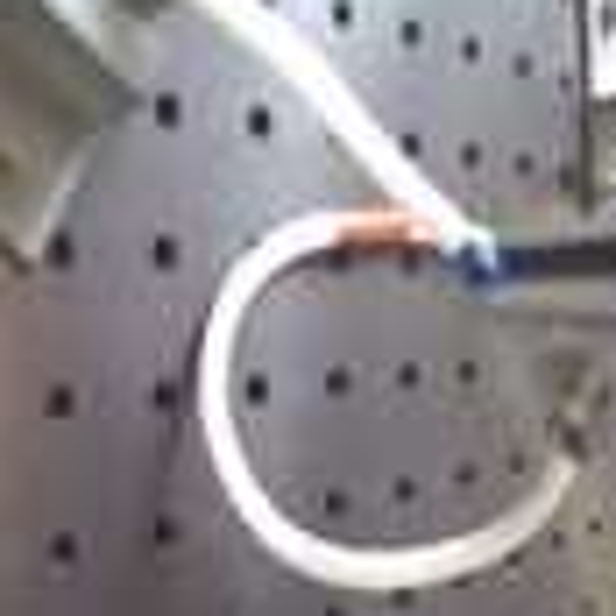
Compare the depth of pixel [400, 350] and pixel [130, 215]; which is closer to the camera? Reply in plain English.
In the comparison between pixel [400, 350] and pixel [130, 215], the closer to the camera is pixel [130, 215].

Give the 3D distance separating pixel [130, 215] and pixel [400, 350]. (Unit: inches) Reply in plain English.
A straight line from pixel [130, 215] to pixel [400, 350] would be 3.3 inches long.

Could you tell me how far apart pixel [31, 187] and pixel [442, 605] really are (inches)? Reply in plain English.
The real-world distance between pixel [31, 187] and pixel [442, 605] is approximately 6.0 inches.

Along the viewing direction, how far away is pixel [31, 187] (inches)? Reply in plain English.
The photo places pixel [31, 187] at a depth of 5.7 inches.

